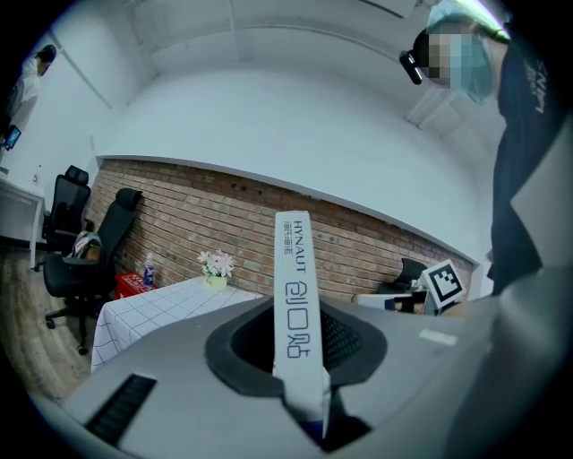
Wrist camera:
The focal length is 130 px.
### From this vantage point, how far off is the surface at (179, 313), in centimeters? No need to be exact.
33cm from the camera.

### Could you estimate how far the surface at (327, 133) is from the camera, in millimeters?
Around 820mm.

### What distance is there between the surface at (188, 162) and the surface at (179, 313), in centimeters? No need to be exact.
Approximately 93cm.

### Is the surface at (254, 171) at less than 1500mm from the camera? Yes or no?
yes

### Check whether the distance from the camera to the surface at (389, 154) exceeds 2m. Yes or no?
no

